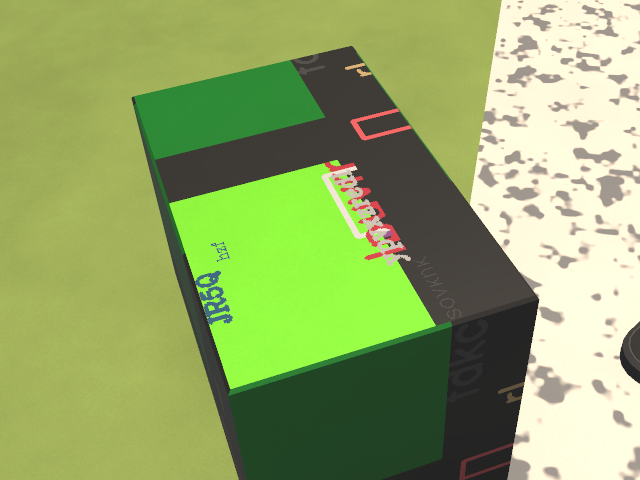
the box at (x=336, y=278) depth (from camera) - 19.2 centimetres
estimated depth of the spot at (x=552, y=454) - 24.2 centimetres
distance camera to the spot at (x=250, y=153) - 22.7 centimetres
true distance the spot at (x=255, y=193) to the box at (x=336, y=278) - 3.7 centimetres
the spot at (x=255, y=193) vs the spot at (x=501, y=232) nearer camera - the spot at (x=255, y=193)
the spot at (x=215, y=435)/the spot at (x=367, y=413) farther from lens - the spot at (x=215, y=435)
